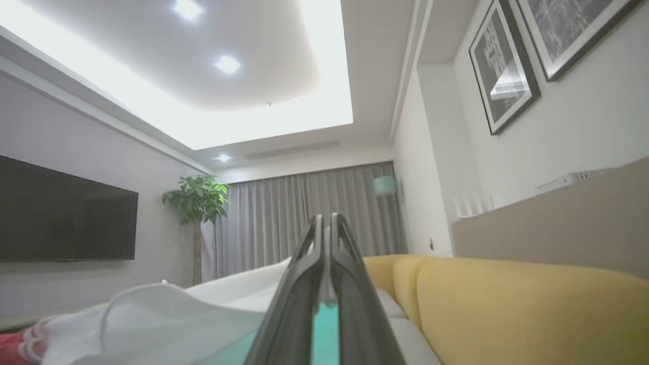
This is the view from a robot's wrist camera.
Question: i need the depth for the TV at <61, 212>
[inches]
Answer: Close to 74.8 in.

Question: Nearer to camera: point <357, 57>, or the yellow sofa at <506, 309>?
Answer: The yellow sofa at <506, 309> is closest.

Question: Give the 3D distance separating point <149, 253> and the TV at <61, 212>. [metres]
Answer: approx 0.987 m

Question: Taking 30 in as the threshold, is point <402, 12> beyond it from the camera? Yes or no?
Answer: Yes.

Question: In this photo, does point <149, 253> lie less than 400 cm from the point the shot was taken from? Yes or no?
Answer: Yes.

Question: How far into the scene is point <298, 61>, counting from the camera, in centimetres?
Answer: Looks like 217.2 cm.

